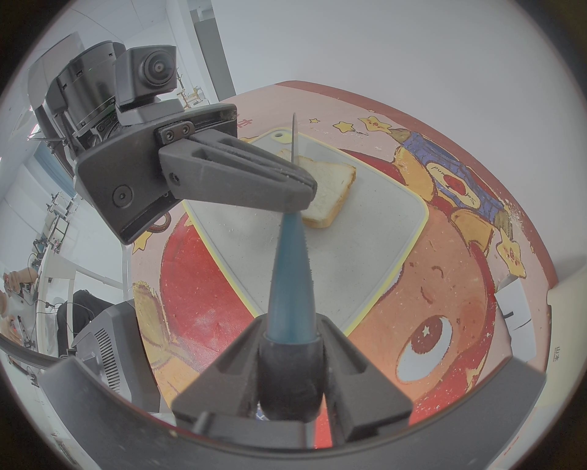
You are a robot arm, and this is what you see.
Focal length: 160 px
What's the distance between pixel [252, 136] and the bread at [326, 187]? 18.8 cm.
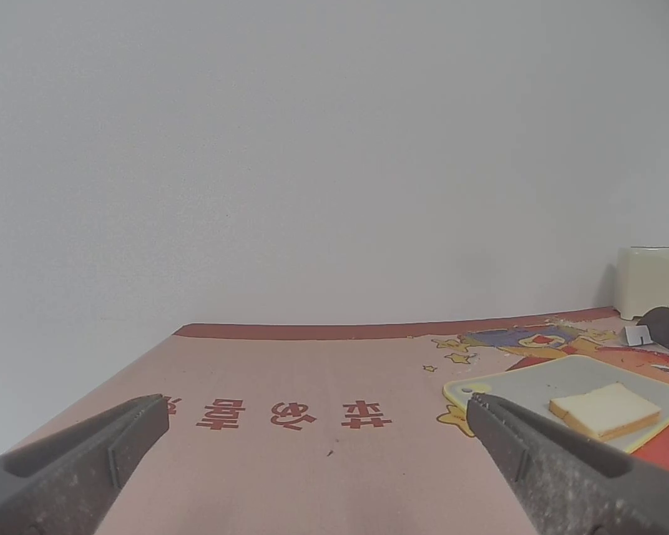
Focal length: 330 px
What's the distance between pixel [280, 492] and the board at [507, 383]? 29.6 cm.
